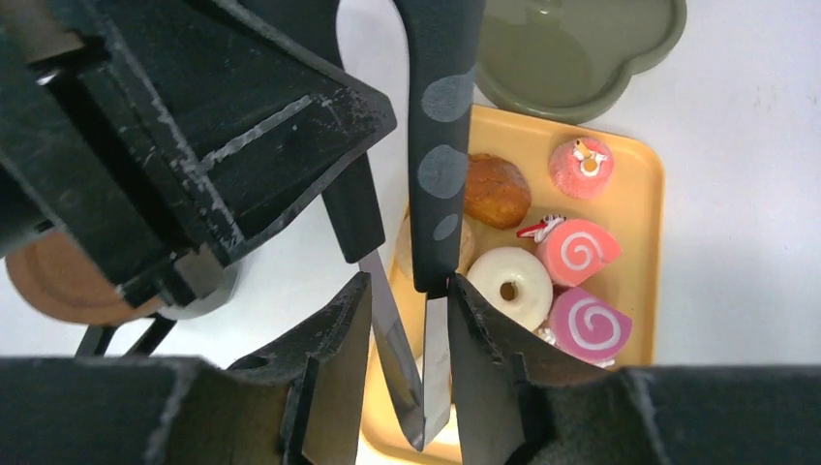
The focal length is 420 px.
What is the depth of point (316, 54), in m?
0.131
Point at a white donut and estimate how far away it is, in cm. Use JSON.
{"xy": [511, 285], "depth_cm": 33.1}
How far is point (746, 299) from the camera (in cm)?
35.5
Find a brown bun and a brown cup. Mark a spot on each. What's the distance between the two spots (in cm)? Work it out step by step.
Brown bun: at (496, 189), depth: about 35.0 cm
Brown cup: at (68, 282), depth: about 22.7 cm
Gap in the image plane: about 26.6 cm
Depth gap = 35.0 - 22.7 = 12.3 cm
Distance = sqrt(gap in the image plane^2 + depth gap^2) = sqrt(26.6^2 + 12.3^2) = 29.3 cm
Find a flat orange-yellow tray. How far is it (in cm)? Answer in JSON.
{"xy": [639, 194], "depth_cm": 37.9}
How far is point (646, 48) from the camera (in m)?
0.419
